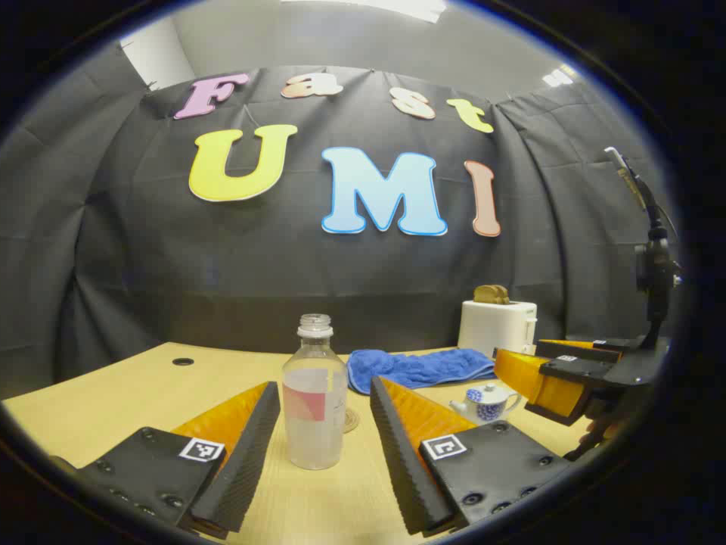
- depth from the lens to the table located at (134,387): 251 mm
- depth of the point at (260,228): 612 mm
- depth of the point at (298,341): 622 mm
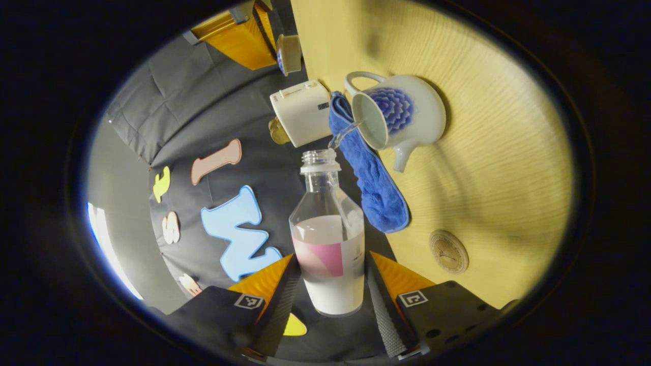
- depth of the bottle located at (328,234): 101 mm
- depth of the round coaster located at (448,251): 189 mm
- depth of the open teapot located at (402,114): 111 mm
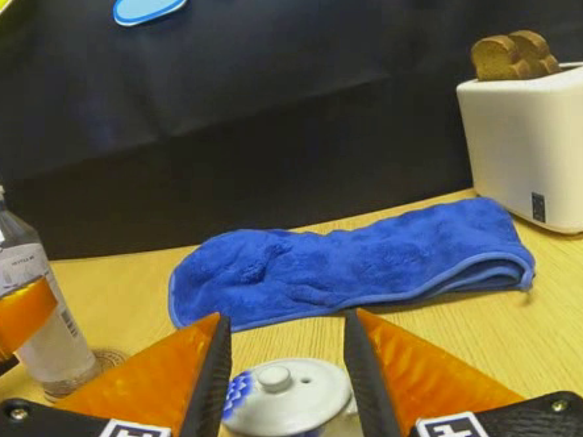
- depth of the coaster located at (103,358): 297 mm
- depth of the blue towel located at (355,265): 355 mm
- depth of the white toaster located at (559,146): 298 mm
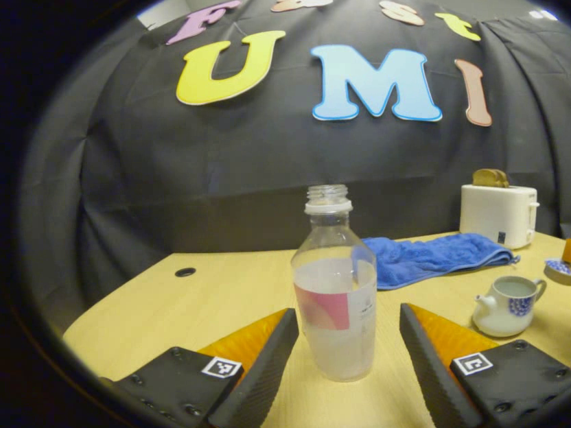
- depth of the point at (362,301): 128 mm
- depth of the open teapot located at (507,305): 117 mm
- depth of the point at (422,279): 317 mm
